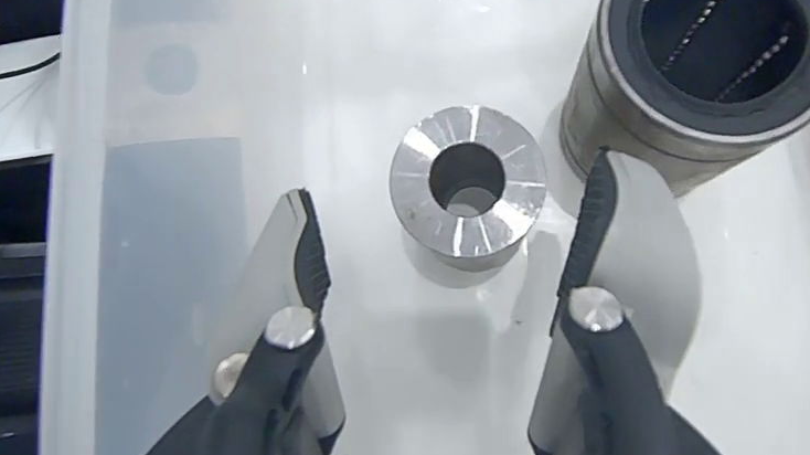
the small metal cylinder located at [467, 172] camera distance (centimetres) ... 14.4
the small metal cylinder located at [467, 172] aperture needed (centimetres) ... 3.9
